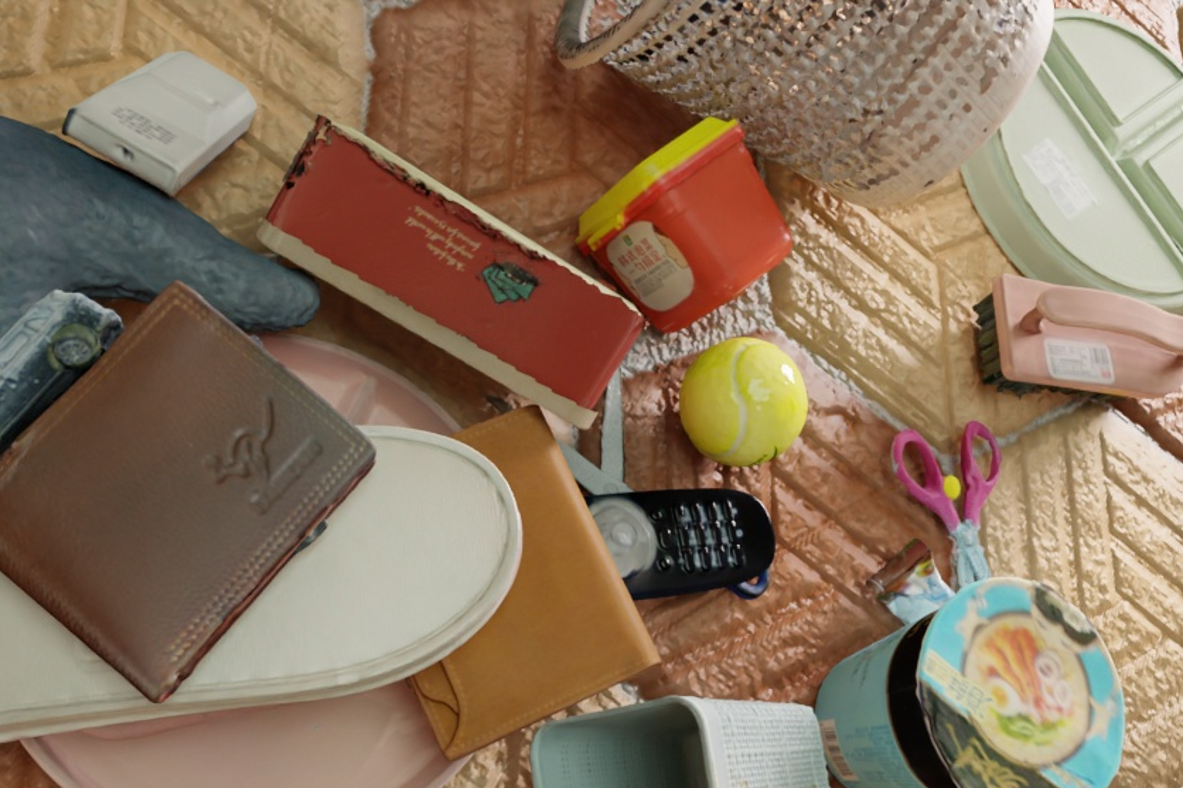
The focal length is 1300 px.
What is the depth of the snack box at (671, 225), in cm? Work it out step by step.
Edge pixels: (585, 255), (743, 131)
Actual size: about 10.2 cm
Size in the image = sqrt((743 - 585)^2 + (255 - 131)^2) = 201 px
Depth = focal length * actual size / size in the image = 1300 * 10.2 / 201 = 66.0 cm
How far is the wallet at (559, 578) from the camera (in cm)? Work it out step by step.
Edge pixels: (460, 431), (587, 697)
Actual size: about 12.8 cm
Size in the image = sqrt((587 - 460)^2 + (697 - 431)^2) = 295 px
Depth = focal length * actual size / size in the image = 1300 * 12.8 / 295 = 56.4 cm
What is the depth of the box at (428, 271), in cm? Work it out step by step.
Edge pixels: (286, 174), (616, 368)
Actual size: about 17.5 cm
Size in the image = sqrt((616 - 286)^2 + (368 - 174)^2) = 383 px
Depth = focal length * actual size / size in the image = 1300 * 17.5 / 383 = 59.4 cm
